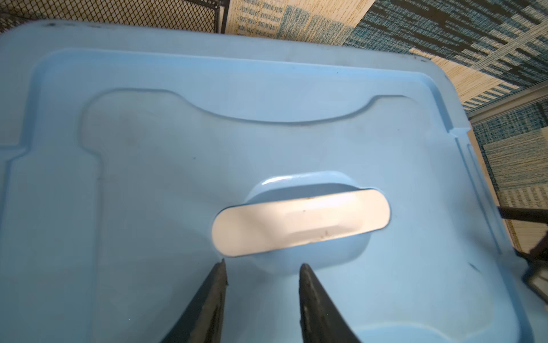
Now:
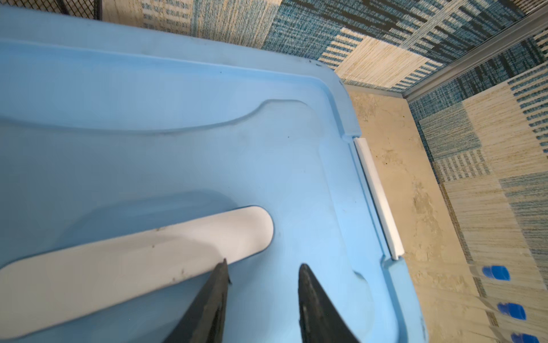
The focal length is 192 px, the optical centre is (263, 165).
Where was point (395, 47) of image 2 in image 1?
[465, 68]
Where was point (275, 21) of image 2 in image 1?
[347, 40]
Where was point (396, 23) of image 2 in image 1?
[471, 44]
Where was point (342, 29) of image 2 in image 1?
[412, 49]
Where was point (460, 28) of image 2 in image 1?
[546, 51]
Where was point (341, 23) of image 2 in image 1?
[411, 44]
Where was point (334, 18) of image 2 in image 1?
[406, 39]
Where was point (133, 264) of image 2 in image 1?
[290, 225]
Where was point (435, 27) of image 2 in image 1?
[516, 49]
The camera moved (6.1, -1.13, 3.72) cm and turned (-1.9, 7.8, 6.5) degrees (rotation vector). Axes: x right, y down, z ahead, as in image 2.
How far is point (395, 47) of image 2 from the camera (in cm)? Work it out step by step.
Match in image 1: (465, 68)
Lens distortion: small, but non-square pixels can throw off triangulation
Estimated depth ≈ 44.4 cm
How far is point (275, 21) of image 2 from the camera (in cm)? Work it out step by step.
Match in image 1: (347, 40)
Lens distortion: small, but non-square pixels can throw off triangulation
Estimated depth ≈ 32.8 cm
